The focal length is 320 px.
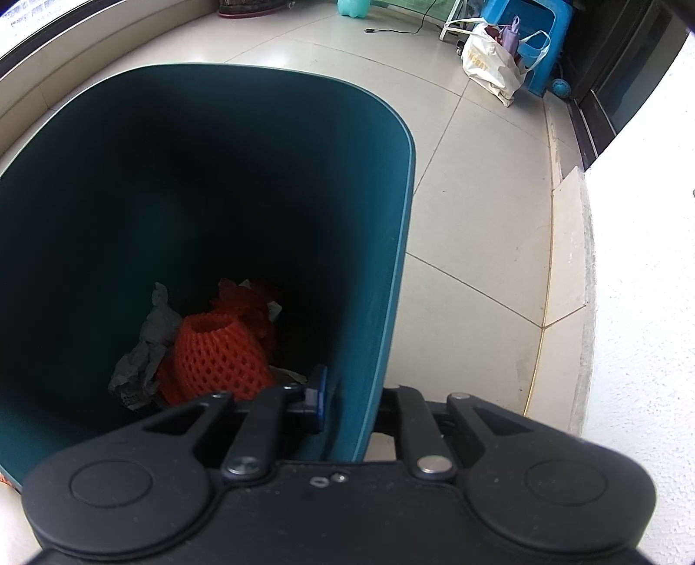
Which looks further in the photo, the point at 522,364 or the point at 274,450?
the point at 522,364

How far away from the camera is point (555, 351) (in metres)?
0.374

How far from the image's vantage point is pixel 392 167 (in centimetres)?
12.8

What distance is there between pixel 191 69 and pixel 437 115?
64.1 cm

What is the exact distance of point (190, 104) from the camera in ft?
0.514

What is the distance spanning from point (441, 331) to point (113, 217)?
15.14 inches

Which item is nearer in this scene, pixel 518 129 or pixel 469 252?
pixel 469 252

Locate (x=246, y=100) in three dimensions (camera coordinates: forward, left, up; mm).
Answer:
(151, 56, 113)

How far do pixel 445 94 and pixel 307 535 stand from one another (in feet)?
2.930

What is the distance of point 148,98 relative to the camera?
0.148m

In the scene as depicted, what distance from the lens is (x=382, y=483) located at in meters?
0.052

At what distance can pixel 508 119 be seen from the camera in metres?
0.690

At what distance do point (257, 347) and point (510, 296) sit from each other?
1.280ft

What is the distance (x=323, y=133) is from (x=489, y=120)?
72.7cm

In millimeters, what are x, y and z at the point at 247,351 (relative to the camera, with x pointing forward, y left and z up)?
(210, 67, -35)

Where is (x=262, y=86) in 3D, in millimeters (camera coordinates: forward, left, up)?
(138, 44, 112)

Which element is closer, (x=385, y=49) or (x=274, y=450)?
(x=274, y=450)

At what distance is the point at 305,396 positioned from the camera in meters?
0.100

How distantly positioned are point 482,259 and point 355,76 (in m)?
0.542

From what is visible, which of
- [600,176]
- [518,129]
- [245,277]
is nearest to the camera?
[245,277]

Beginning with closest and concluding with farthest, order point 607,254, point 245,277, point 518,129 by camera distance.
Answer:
point 245,277 < point 607,254 < point 518,129

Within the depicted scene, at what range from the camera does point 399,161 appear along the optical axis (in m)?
0.120

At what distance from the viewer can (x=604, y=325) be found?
30.9 cm
